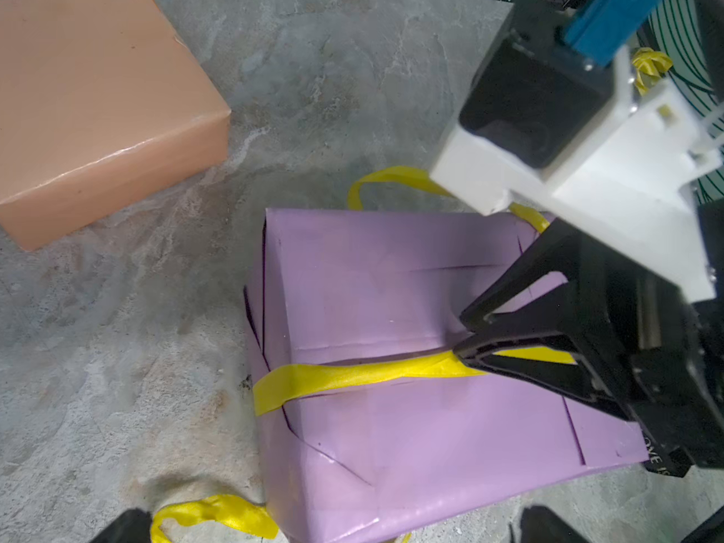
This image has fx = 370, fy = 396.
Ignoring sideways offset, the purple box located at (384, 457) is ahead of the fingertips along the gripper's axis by 0.073 m.
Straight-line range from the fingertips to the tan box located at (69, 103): 0.288 m.
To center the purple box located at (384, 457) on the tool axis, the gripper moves 0.025 m right and 0.058 m down.
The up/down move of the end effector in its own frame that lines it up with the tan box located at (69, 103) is 0.090 m up.
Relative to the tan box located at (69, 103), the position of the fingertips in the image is lower.
